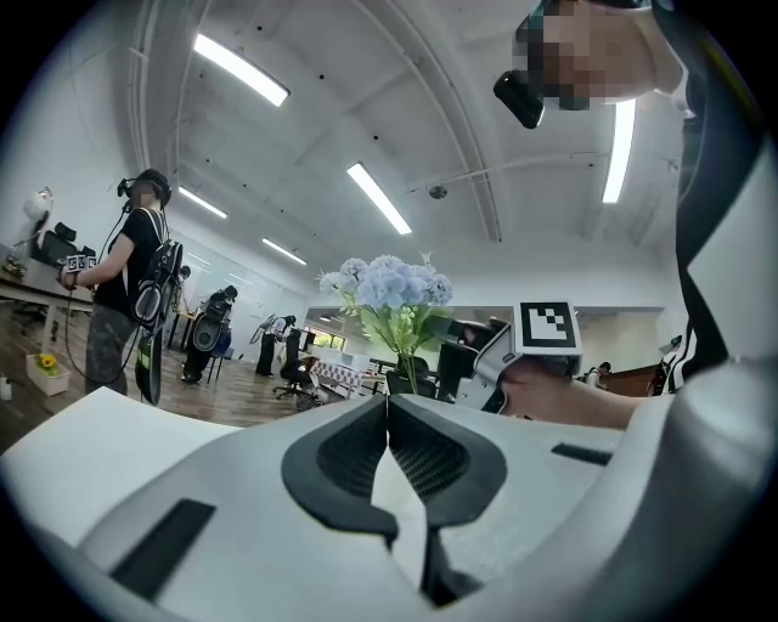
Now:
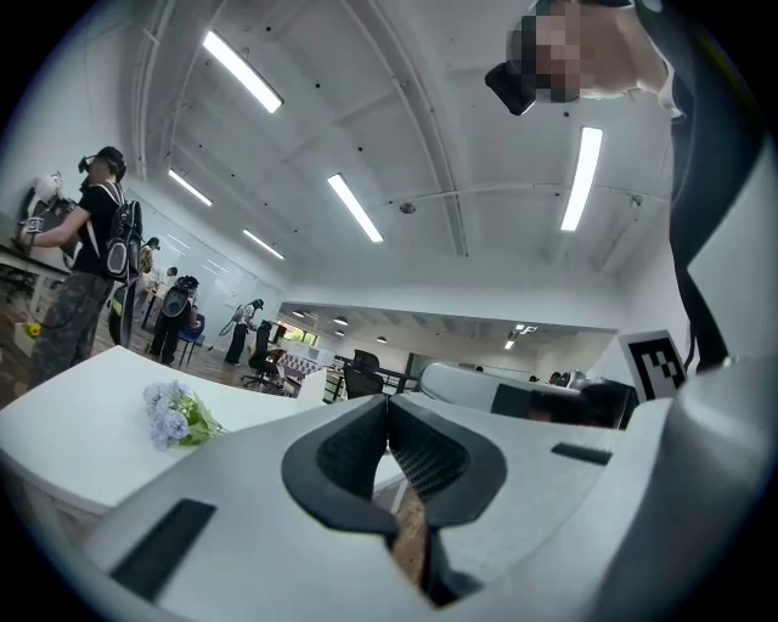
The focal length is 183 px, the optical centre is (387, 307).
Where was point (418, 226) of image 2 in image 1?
[449, 212]
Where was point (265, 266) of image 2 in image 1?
[288, 274]
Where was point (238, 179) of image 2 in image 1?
[251, 187]
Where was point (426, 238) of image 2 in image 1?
[454, 226]
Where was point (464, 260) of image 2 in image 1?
[499, 245]
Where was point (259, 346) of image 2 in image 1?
[290, 356]
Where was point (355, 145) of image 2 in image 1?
[370, 134]
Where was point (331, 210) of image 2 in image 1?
[350, 208]
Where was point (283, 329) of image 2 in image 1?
[312, 336]
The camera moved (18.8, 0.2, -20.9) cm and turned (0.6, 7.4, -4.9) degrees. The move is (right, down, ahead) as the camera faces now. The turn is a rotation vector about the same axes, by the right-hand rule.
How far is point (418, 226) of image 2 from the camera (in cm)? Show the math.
Same point in image 1: (449, 212)
Lens distortion: too large to triangulate
Depth: about 325.8 cm
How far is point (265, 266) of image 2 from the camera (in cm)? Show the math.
Same point in image 1: (288, 274)
Lens distortion: too large to triangulate
Depth: about 496.2 cm
